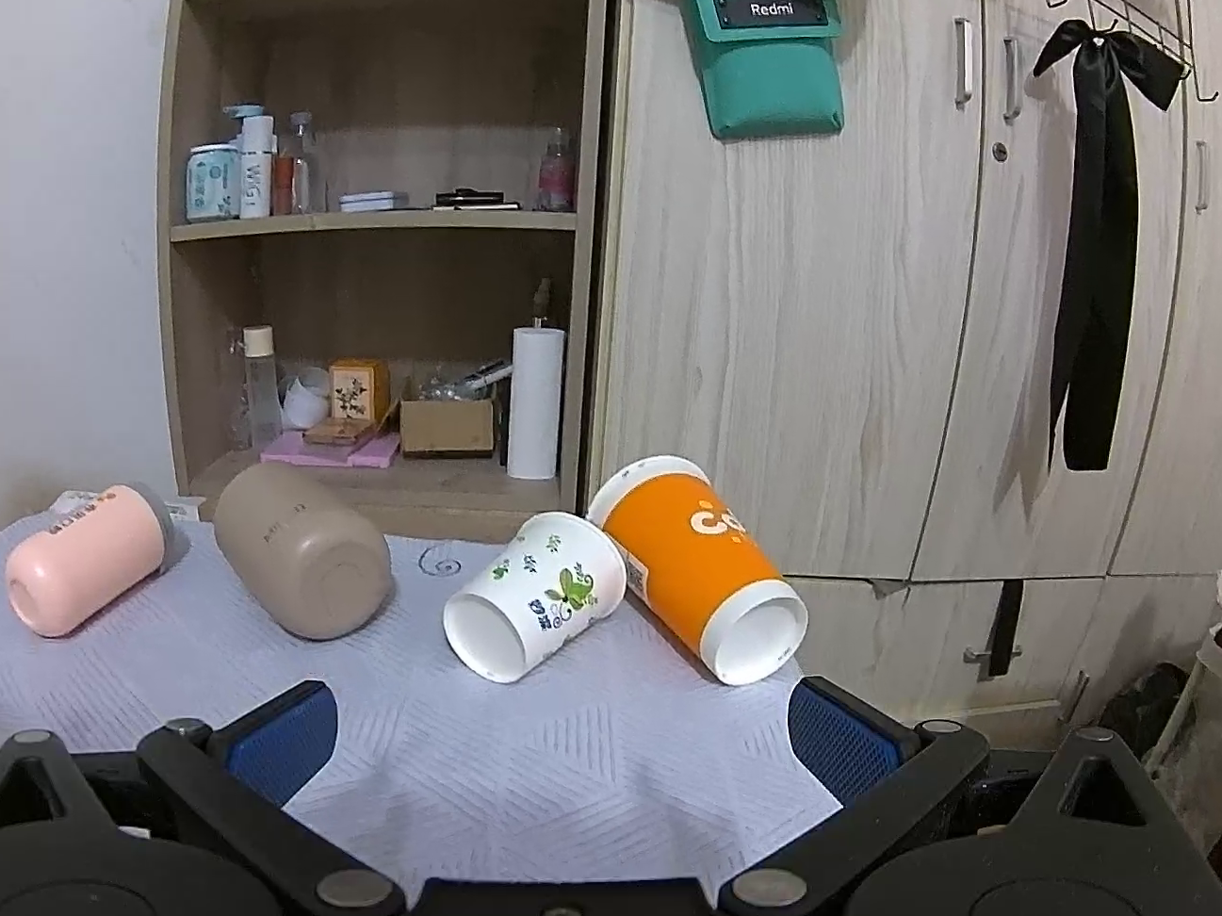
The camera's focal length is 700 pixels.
If we keep only the pixel columns to the right of the orange paper cup seen at x=695, y=566's center, is the pink cup seen at x=87, y=568's center kept?
A. yes
B. no
Answer: B. no
A box must be placed so both the white floral paper cup seen at x=535, y=595 and the pink cup seen at x=87, y=568 are to its right in the image. Which one should it sit just beside, the pink cup seen at x=87, y=568 or the white floral paper cup seen at x=535, y=595?
A. the pink cup
B. the white floral paper cup
Answer: A. the pink cup
In an unmirrored copy of the camera image, which side of the taupe cup seen at x=300, y=551 would the orange paper cup seen at x=695, y=566 appear on: right or left?
A. left
B. right
Answer: B. right
For the taupe cup seen at x=300, y=551 to come late in a sideways sweep across the picture, which side should the sweep start on, left or right?
A. right
B. left
Answer: A. right
